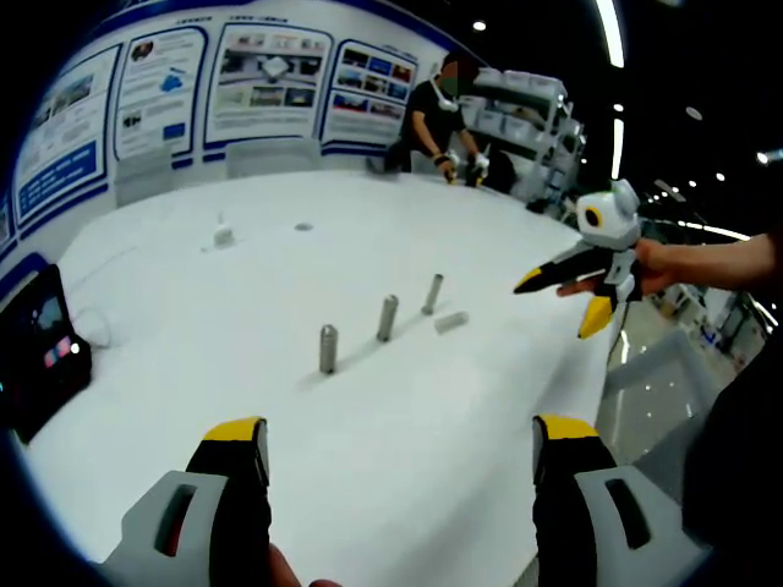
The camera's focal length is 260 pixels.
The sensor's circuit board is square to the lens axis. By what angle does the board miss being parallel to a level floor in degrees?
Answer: 56°
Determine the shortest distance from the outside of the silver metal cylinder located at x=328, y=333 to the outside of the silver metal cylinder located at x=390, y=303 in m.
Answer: 0.065 m
